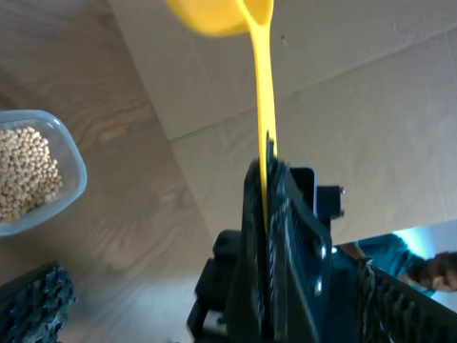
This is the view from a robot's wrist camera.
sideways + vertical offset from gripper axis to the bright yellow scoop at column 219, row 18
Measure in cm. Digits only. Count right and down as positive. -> 0.2, -7.3
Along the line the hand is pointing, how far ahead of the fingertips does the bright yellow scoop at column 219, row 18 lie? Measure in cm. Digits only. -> 3.5
